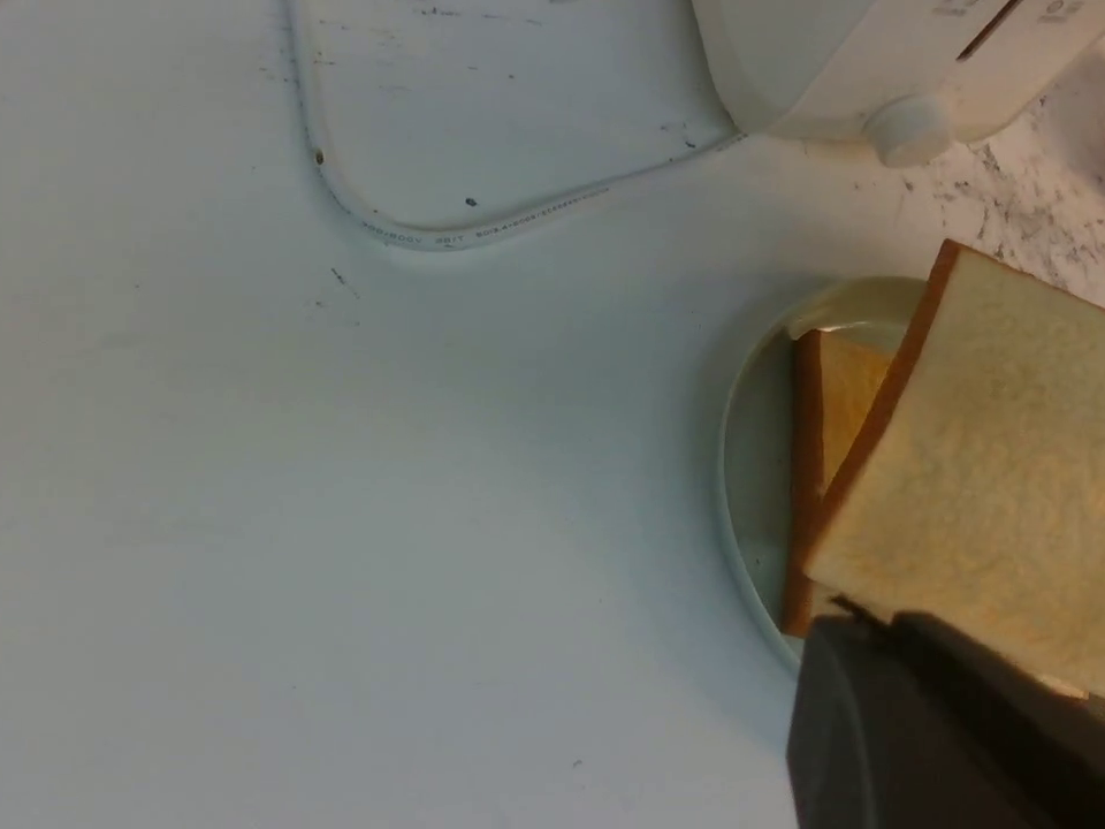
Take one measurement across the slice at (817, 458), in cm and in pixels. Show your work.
Physical size ≈ 10.8 cm
Edges: (781, 613), (846, 336)
Size in the image = √((846 − 781)² + (613 − 336)²) = 285 px
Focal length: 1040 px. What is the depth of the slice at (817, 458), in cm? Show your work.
Depth = focal length × physical size / size in the image = 1040 × 10.8 / 285 = 39.4 cm
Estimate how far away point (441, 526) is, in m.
0.340
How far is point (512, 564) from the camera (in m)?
0.344
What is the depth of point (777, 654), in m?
0.357
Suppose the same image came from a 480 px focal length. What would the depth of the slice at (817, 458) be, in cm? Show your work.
Depth = focal length × physical size / size in the image = 480 × 10.8 / 285 = 18.2 cm
